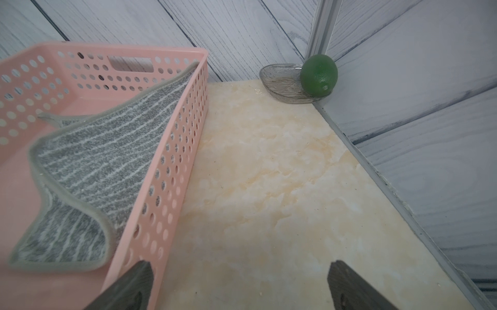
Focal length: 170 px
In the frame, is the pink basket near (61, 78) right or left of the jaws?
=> left
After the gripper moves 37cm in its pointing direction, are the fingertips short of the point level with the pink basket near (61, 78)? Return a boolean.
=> false
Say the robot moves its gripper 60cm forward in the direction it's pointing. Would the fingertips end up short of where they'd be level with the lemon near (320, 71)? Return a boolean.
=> false
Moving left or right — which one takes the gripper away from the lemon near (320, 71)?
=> left
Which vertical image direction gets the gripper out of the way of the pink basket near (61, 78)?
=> down
